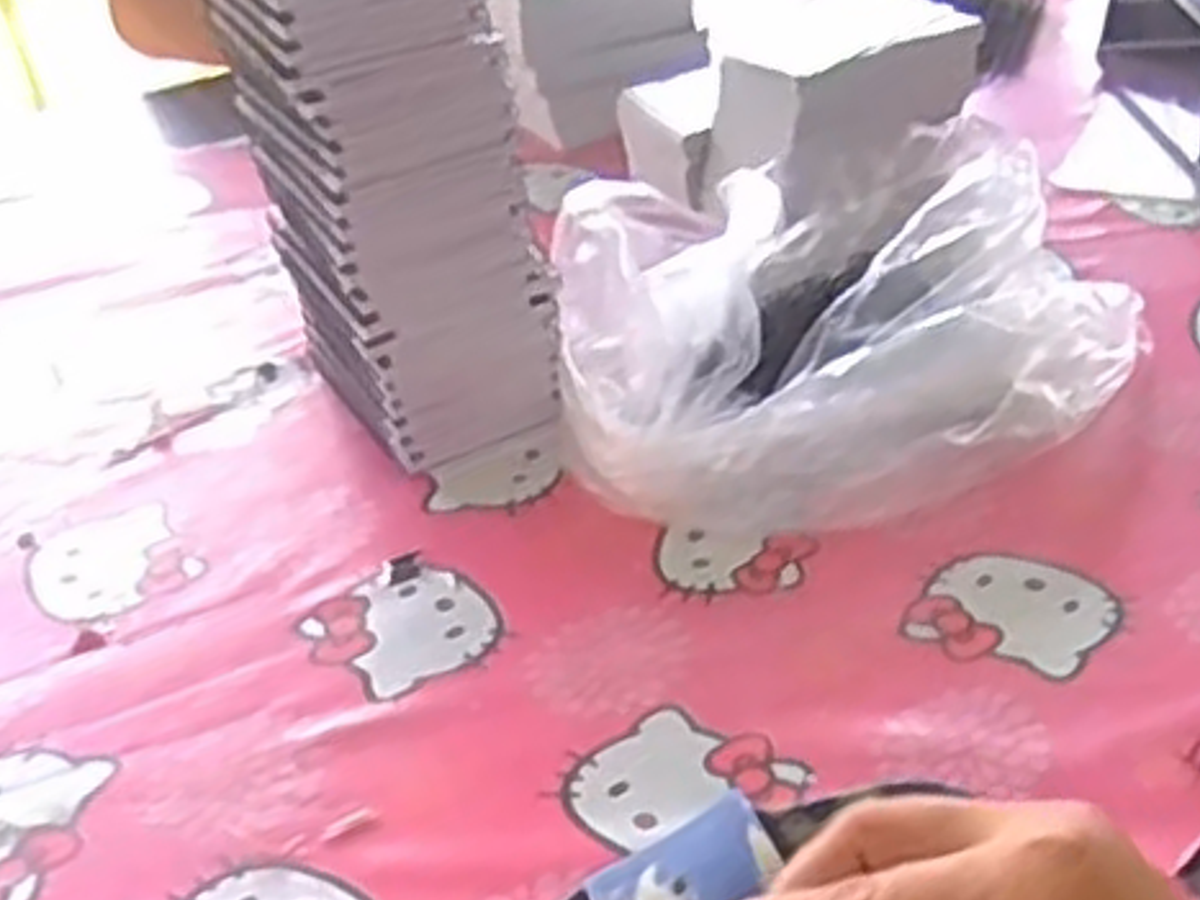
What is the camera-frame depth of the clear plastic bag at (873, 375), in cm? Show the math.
Edge pixels: (561, 394), (1138, 293)
Actual size across the line of sight ≈ 29.3 cm
Apparent size = √((1138 - 561)² + (394 - 293)²) = 586 px
Focal length ≈ 1550 px
Distance = focal length × actual size / apparent size = 1550 × 29.3 / 586 = 77.5 cm
